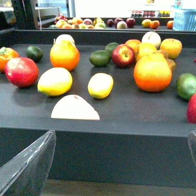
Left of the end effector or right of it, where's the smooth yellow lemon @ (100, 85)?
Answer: My answer: left.
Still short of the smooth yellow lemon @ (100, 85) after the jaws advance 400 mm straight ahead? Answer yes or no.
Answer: no
